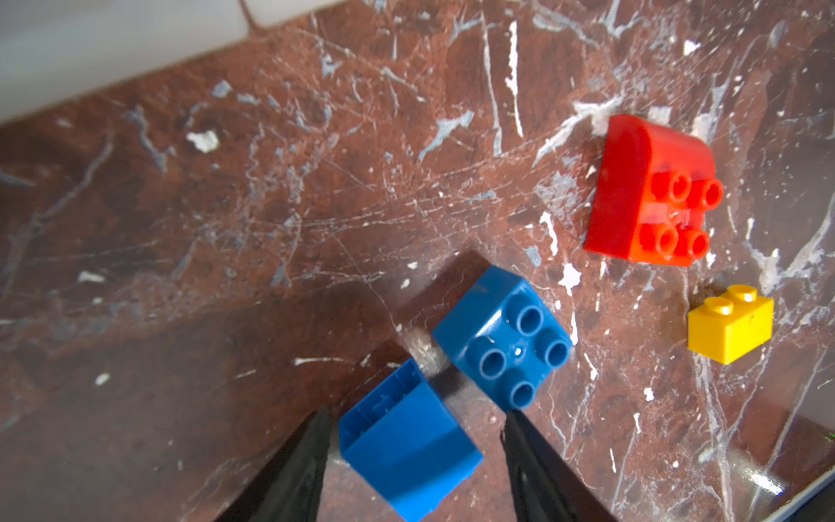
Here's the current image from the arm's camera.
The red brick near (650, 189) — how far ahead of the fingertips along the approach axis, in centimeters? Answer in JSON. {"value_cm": 3.3}
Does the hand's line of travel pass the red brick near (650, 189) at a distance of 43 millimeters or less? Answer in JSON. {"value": false}
